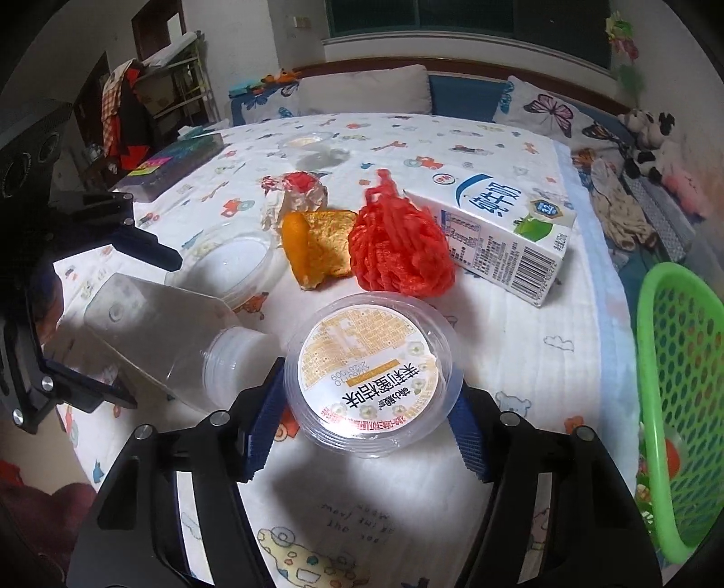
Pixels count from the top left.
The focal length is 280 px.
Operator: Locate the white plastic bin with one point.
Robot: Can't see any white plastic bin
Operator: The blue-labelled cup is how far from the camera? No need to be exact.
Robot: Blue-labelled cup not visible
